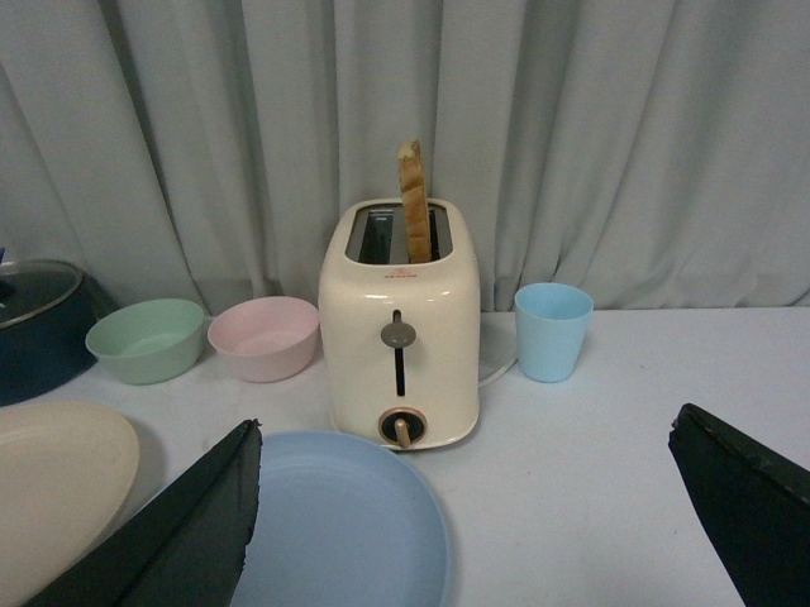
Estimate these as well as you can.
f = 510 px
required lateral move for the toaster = left
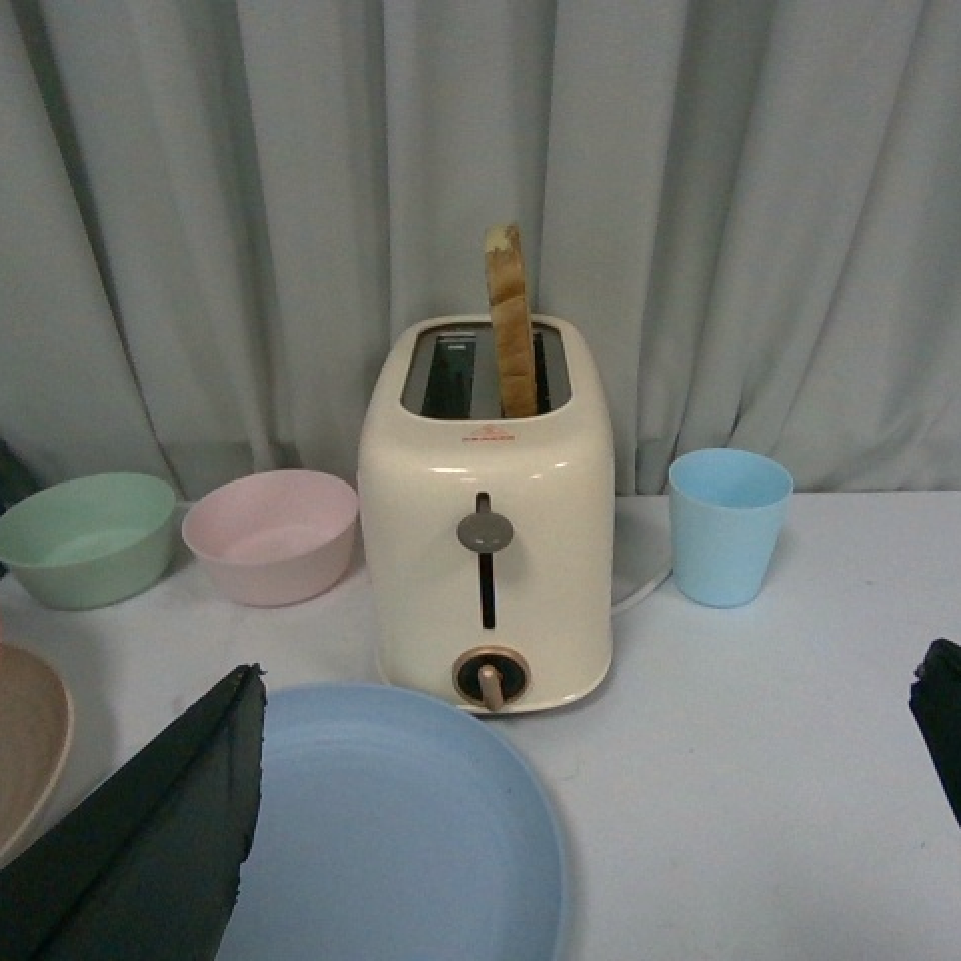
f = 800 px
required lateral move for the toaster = left
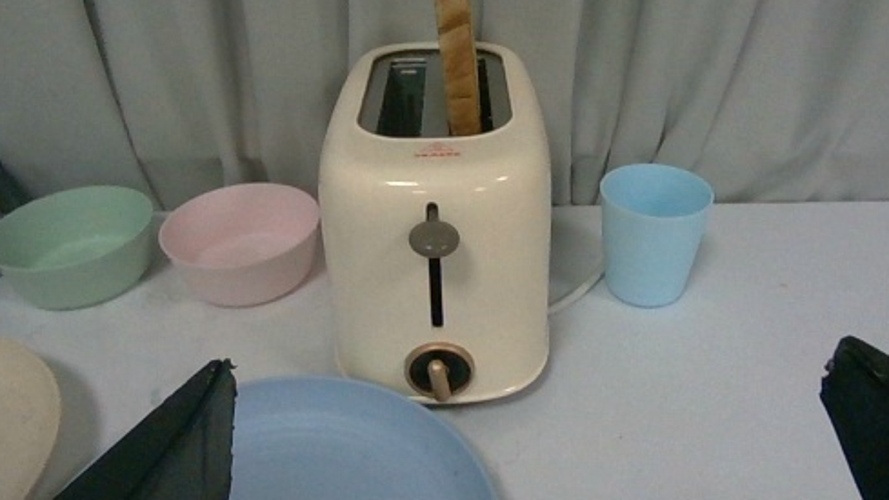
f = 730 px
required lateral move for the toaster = left
